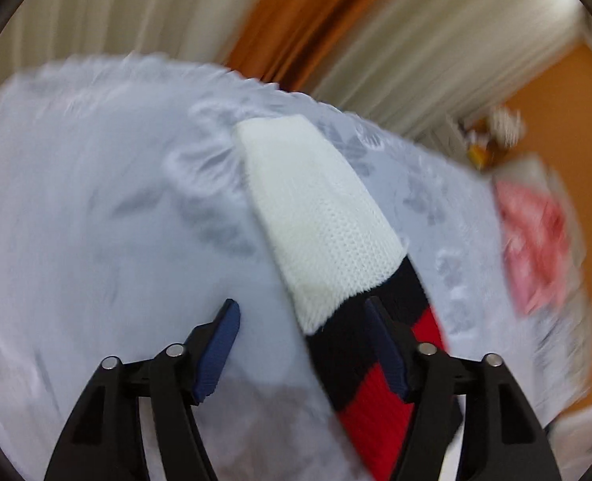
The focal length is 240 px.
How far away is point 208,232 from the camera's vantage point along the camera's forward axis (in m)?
0.127

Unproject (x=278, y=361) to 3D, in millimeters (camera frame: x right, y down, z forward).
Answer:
(-9, 64, 117)

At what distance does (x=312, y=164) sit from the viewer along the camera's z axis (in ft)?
0.593

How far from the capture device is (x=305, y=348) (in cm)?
12.8

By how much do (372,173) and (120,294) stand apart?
0.243m

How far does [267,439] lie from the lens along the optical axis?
0.306 feet

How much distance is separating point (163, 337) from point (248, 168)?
0.386 feet

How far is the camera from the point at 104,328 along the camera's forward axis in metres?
0.080

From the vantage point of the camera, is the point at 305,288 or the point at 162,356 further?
the point at 305,288

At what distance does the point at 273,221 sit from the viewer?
14.9 cm

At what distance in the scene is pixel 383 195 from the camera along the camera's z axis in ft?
0.780

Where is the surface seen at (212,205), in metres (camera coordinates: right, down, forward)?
(-0.048, -0.020, 0.135)

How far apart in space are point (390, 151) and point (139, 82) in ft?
1.006

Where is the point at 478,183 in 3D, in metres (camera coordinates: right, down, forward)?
(0.682, -0.213, 0.703)

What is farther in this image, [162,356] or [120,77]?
[120,77]

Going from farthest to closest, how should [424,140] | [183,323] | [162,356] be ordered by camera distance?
[424,140]
[183,323]
[162,356]

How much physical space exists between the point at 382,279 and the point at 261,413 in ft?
0.382

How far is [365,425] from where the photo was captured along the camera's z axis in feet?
0.373

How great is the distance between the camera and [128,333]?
0.280 ft

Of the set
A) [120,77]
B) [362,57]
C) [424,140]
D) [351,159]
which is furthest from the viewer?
[424,140]

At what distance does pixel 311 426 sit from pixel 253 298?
8.2 cm

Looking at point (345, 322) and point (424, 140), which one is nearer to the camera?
point (345, 322)

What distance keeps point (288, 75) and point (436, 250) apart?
86.5cm
